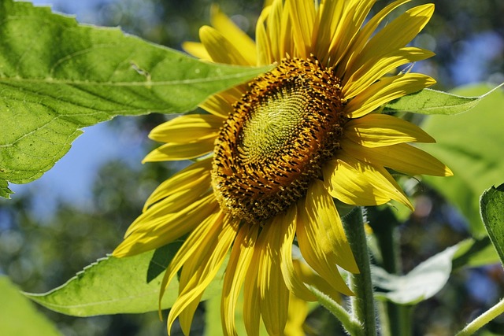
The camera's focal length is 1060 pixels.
- Depth difference? point [489, 175] vs. the yellow petal at pixel [324, 237].
- 0.299 m.
- Next, the distance between the green center florets at pixel [276, 140] and the yellow petal at pixel [324, 237].
- 0.106 m.
- Compute the norm of the vector from the green leaf at pixel [115, 289] to point [117, 61].
- 0.249 m.
